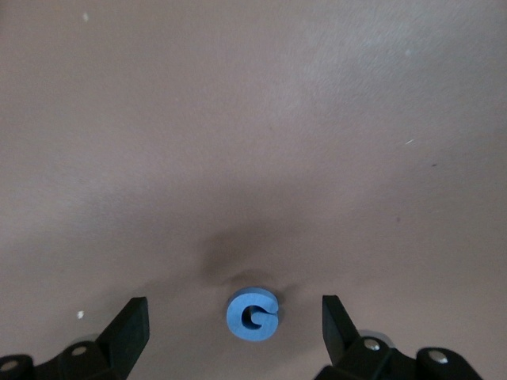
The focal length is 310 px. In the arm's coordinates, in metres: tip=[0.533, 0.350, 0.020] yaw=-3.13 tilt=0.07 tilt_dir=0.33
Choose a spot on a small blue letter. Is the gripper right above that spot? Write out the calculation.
Small blue letter: at (251, 314)
Spot straight below the gripper: (239, 283)
Gap right in the picture: about 0.007 m
Gap up in the picture: about -0.018 m
Picture right, in the arm's axes = (cos(yaw), sin(yaw)) = (cos(-3.13), sin(-3.13)) = (-1.000, -0.012)
Picture up, in the arm's axes = (-sin(yaw), cos(yaw)) = (0.012, -1.000)
Move = gap right * picture right + gap up * picture up = 0.007 * (-1.000, -0.012) + (-0.018) * (0.012, -1.000) = (-0.007, 0.018) m
Goal = tip + move = (0.533, 0.350) + (-0.007, 0.018) = (0.526, 0.368) m
Distance to move = sqrt((-0.007)^2 + 0.018^2) = 0.019 m
Lined up (within 0.02 m)? 0.019 < 0.02, so yes
